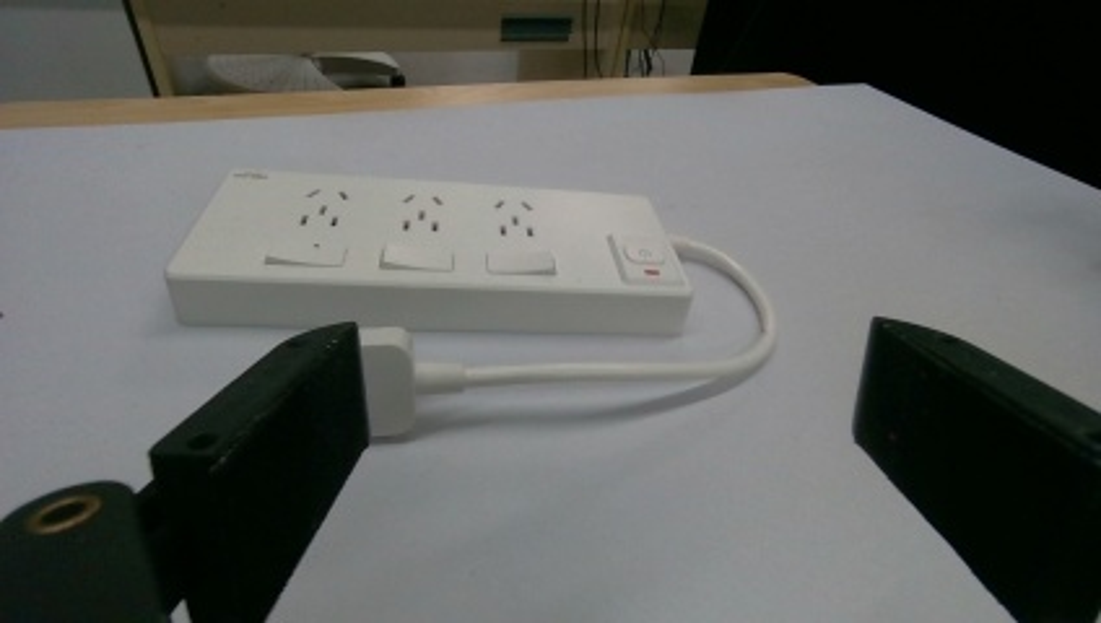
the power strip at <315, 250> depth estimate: 0.23 m
